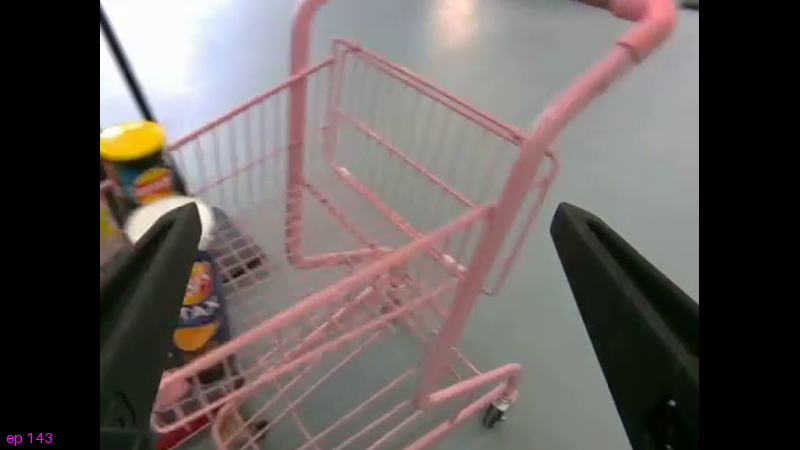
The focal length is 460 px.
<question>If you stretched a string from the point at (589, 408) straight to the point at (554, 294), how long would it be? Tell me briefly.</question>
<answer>Close to 1.0 feet.</answer>
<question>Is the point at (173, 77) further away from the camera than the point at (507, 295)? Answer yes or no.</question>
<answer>Yes.</answer>
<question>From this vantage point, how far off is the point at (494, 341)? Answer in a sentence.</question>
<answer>It's 3.9 feet away.</answer>
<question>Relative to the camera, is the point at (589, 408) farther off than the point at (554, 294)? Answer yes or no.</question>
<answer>No.</answer>
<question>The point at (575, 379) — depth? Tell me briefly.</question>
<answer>3.7 feet.</answer>
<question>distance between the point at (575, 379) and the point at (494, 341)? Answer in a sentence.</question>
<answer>They're about 0.6 feet apart.</answer>
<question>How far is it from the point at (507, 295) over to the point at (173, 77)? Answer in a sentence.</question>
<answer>My estimate is 5.8 feet.</answer>
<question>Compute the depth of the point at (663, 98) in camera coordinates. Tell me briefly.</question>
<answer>6.7 feet or so.</answer>
